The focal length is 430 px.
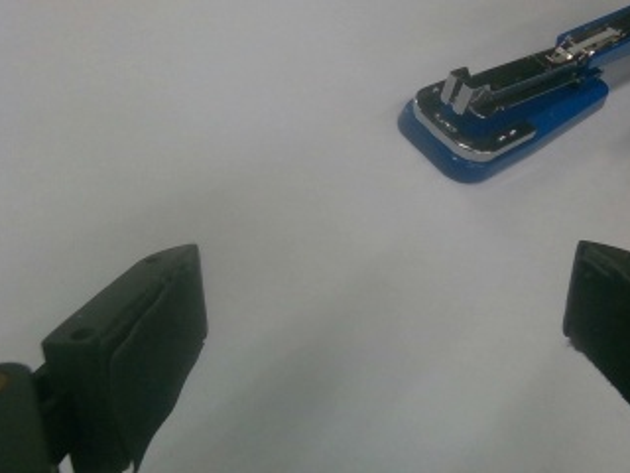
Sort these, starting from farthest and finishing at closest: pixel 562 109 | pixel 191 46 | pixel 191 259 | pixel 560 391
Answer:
pixel 191 46 → pixel 562 109 → pixel 560 391 → pixel 191 259

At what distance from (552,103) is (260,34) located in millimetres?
177

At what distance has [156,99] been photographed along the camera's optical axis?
0.225m

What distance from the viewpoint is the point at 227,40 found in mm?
259

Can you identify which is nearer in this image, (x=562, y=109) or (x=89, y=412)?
(x=89, y=412)

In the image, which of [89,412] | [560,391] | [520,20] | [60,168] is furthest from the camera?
[520,20]

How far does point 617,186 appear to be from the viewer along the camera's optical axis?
213 mm

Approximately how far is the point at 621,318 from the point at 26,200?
0.208 metres

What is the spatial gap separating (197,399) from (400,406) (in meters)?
0.068

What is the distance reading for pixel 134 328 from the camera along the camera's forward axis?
0.070m

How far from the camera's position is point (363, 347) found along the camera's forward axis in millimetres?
156

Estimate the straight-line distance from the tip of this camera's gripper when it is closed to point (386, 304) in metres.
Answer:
0.058

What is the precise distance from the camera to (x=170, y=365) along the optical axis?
3.16 inches

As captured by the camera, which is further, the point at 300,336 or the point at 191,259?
the point at 300,336

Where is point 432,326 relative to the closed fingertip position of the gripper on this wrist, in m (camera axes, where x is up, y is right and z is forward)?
(-0.027, 0.028, 0.050)

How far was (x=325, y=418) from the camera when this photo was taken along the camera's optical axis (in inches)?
5.56

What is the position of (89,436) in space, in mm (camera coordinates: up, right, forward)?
(-30, -33, 65)

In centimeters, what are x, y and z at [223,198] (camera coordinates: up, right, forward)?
(1.7, -4.0, 19.1)

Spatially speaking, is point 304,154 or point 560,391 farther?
point 304,154

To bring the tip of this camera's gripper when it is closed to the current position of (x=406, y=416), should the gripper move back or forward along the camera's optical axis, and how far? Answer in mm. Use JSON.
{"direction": "forward", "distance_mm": 30}

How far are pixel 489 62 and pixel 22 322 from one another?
0.926 ft

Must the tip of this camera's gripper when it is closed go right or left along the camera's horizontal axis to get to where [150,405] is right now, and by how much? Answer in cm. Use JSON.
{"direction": "left", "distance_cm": 4.5}

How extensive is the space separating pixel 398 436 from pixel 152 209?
132mm

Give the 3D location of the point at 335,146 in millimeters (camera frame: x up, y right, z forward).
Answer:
(45, 11, 215)

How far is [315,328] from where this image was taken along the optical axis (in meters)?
0.159

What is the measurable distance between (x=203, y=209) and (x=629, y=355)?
6.21 inches

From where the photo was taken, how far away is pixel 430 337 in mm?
159
